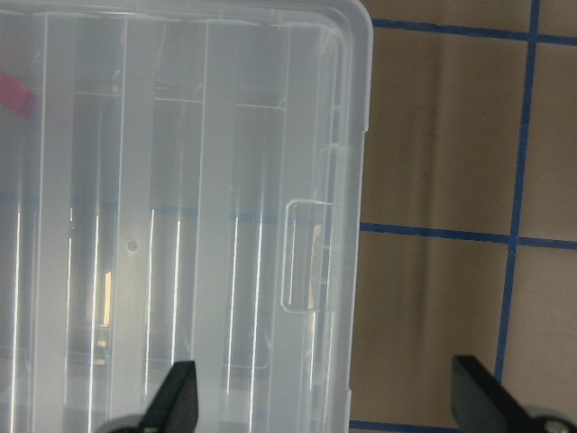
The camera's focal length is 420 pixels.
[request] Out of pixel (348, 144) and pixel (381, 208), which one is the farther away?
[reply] pixel (381, 208)
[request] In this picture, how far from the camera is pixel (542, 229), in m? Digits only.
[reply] 0.496
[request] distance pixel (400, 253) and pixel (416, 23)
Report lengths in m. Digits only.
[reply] 0.270
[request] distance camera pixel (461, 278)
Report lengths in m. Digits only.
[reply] 0.497
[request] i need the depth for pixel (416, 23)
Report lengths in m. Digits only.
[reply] 0.486
